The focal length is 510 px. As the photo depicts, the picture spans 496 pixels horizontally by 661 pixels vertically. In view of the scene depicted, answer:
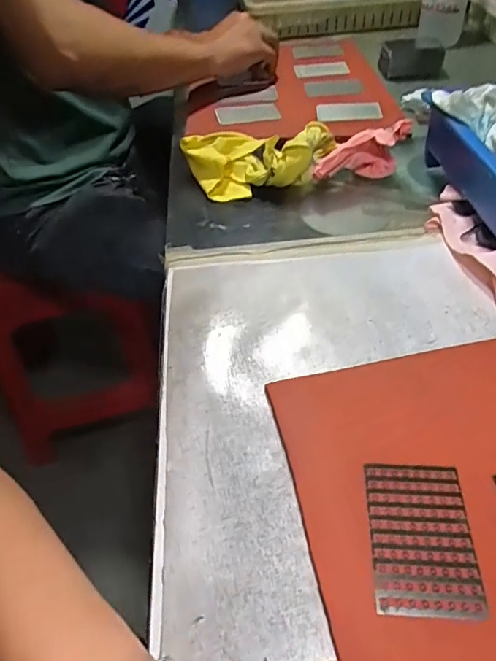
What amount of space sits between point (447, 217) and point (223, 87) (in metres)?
0.423

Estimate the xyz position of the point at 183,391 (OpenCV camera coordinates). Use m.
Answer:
(-0.047, 0.045, 0.378)

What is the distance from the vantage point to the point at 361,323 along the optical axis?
417 mm

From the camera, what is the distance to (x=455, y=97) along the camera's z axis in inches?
18.59

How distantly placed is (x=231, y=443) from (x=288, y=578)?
9.3 centimetres

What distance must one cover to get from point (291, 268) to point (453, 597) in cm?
29.1

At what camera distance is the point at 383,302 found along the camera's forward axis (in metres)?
0.431

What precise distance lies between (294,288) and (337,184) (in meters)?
0.204

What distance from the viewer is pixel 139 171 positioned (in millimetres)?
881

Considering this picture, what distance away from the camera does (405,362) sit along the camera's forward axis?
1.255 ft

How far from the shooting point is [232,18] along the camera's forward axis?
0.692m

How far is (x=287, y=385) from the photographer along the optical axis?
37.6cm

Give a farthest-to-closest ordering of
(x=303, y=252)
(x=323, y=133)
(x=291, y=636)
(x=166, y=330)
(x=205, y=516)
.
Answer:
(x=323, y=133) > (x=303, y=252) > (x=166, y=330) > (x=205, y=516) > (x=291, y=636)

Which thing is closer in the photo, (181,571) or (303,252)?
(181,571)

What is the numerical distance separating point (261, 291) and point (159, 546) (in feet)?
0.732

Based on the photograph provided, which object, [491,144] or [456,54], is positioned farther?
[456,54]

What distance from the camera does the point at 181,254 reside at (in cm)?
50.2

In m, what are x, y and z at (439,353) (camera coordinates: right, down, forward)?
(0.145, 0.017, 0.387)

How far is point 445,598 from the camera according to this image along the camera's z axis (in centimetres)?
26.8

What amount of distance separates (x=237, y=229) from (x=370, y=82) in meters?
0.361

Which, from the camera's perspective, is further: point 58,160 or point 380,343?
point 58,160

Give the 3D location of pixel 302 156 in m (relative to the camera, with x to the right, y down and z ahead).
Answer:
(0.057, -0.183, 0.534)

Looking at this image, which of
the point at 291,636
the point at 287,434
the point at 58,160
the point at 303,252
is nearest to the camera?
the point at 291,636
